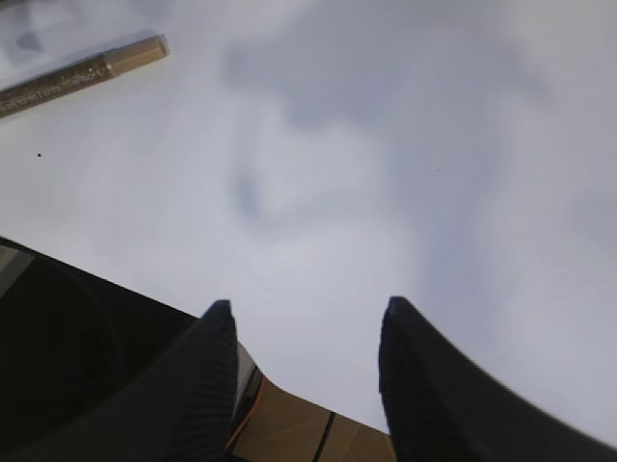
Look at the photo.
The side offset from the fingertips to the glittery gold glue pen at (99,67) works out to 11.2 cm to the left.
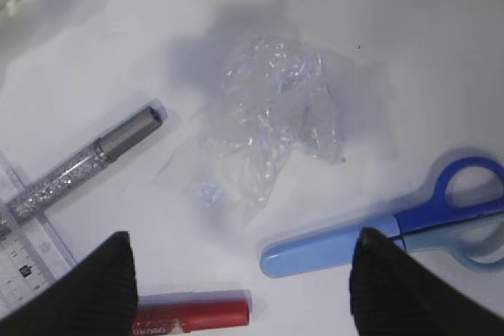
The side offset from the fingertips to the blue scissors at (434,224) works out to 9.0 cm to the right.
